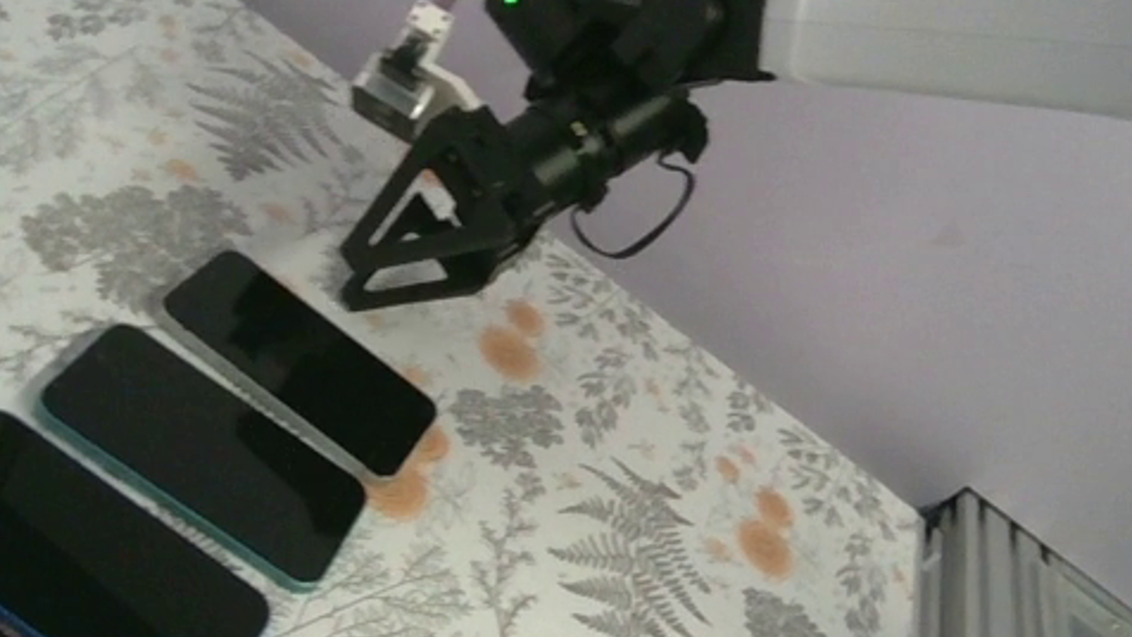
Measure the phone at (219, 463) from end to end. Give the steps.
True size: about 14.5 cm
Endpoints: (71, 361), (340, 546)
Apparent size = sqrt((340 - 71)^2 + (546 - 361)^2) = 326 px
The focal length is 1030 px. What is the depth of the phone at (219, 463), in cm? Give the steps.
Distance = focal length * true size / apparent size = 1030 * 14.5 / 326 = 45.8 cm
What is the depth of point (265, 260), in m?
0.580
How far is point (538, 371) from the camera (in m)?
0.634
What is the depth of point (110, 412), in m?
0.449
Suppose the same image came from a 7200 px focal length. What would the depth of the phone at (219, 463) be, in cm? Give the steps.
Distance = focal length * true size / apparent size = 7200 * 14.5 / 326 = 320.2 cm
